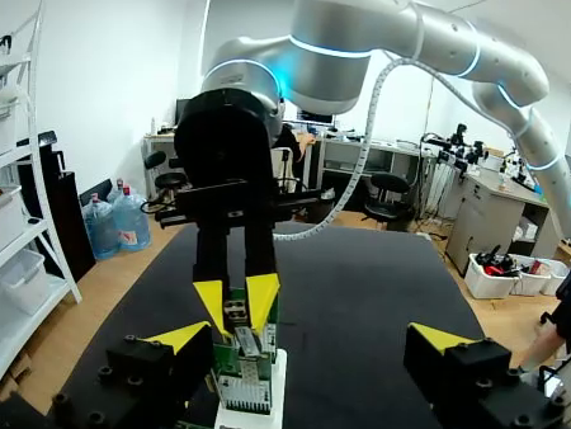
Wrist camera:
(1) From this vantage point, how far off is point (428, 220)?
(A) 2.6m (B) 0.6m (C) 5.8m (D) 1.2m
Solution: (A) 2.6m
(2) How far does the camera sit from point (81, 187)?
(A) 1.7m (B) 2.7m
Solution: (A) 1.7m
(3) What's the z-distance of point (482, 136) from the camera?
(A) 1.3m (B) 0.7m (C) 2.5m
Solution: (C) 2.5m
